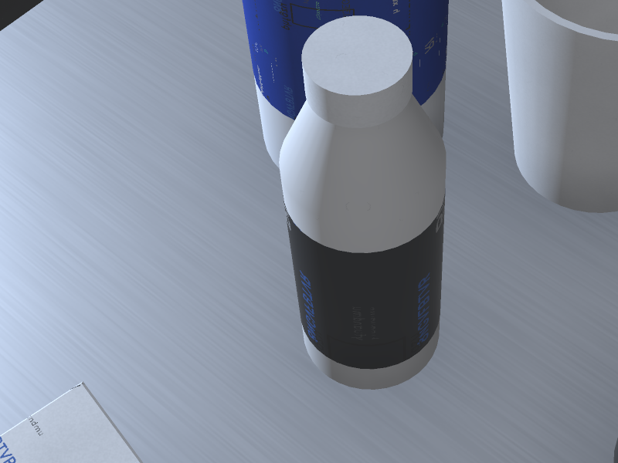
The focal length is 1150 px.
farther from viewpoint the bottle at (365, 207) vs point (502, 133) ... point (502, 133)
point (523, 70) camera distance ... 0.40 m
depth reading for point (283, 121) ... 0.44 m
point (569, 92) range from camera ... 0.39 m
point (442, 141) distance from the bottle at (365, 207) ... 0.04 m
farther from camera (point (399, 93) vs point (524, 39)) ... point (524, 39)
